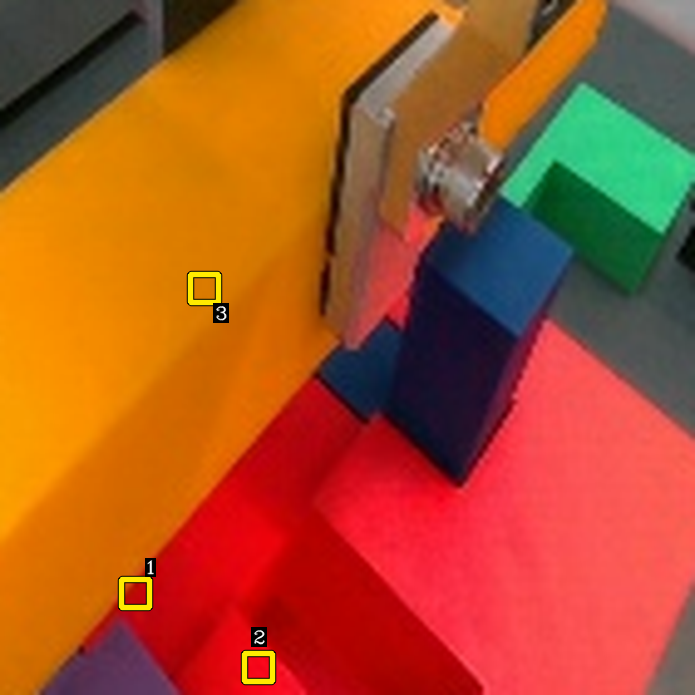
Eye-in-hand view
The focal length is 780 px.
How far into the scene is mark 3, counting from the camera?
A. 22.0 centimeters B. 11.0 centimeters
B
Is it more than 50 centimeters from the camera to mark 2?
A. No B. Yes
A
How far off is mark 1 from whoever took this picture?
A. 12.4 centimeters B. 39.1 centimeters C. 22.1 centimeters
C
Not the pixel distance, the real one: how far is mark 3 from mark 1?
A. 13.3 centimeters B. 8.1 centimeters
A
